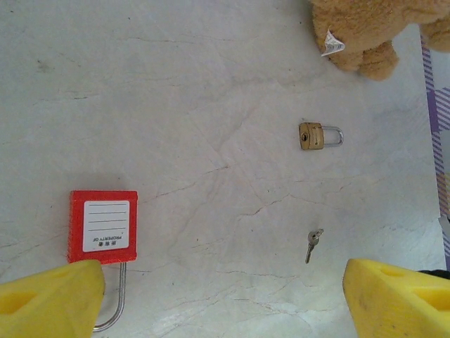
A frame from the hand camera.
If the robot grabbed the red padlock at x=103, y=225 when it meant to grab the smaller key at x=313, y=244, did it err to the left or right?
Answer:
left
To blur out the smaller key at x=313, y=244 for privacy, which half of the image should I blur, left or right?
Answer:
right
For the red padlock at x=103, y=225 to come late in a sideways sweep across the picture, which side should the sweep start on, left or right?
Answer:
right
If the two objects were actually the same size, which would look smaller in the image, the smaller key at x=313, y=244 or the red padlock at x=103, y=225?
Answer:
the smaller key
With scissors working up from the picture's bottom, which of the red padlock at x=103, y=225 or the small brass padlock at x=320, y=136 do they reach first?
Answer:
the red padlock
